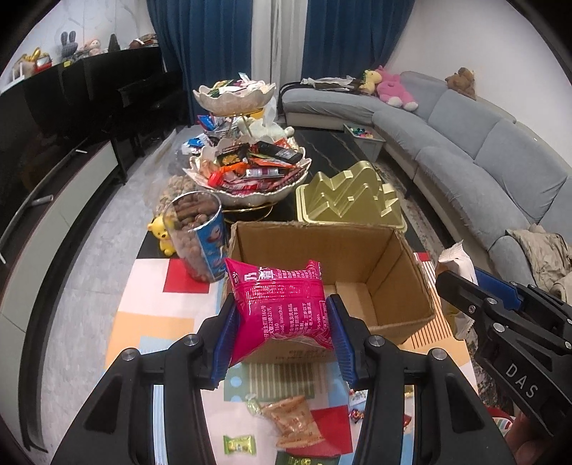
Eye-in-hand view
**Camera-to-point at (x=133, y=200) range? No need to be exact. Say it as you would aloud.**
one thousand two hundred two millimetres

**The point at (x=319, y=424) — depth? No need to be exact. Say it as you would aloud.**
two hundred thirty-five millimetres

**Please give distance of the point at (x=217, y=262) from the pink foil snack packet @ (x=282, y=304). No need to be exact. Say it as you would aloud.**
two hundred eighty-six millimetres

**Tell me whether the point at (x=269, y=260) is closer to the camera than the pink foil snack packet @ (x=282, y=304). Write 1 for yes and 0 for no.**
0

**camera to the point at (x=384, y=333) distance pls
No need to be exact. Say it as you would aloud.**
two hundred one millimetres

